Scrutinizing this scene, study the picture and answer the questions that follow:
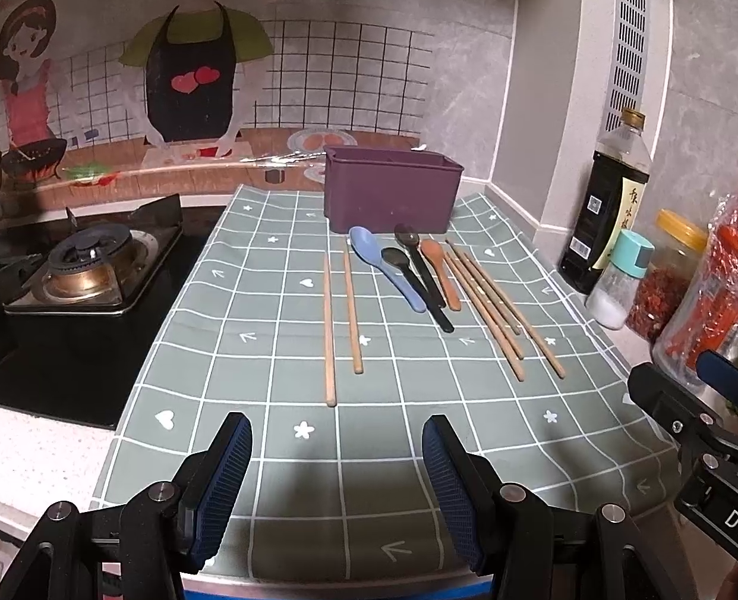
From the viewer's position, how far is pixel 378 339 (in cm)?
32.8

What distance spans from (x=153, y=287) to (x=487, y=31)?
63.6 centimetres

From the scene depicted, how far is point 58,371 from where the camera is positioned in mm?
233

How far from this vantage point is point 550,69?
409mm

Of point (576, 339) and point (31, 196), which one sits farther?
point (31, 196)

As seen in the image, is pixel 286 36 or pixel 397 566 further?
pixel 286 36

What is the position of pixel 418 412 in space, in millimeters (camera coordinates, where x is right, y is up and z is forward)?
(38, -83, 263)

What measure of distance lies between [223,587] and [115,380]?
0.19 meters

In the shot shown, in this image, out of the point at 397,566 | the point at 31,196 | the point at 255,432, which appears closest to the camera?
the point at 397,566

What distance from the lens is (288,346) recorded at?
1.004 feet

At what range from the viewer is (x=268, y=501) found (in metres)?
0.19

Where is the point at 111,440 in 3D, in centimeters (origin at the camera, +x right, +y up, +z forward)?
(-18.1, -9.8, 19.8)

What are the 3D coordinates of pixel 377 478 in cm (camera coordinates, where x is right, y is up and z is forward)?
(0.7, -11.2, 21.1)

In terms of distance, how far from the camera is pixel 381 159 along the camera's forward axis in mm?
518

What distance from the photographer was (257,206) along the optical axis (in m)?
0.54

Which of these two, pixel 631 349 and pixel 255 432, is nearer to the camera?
pixel 255 432

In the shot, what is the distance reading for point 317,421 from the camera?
0.25m

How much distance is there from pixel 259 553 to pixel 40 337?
0.31 metres

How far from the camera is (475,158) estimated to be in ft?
2.03

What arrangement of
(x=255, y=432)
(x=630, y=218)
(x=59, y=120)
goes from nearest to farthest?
(x=255, y=432) → (x=630, y=218) → (x=59, y=120)

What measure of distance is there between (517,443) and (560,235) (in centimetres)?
36.5

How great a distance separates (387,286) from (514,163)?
34.5cm

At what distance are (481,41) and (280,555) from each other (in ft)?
2.31
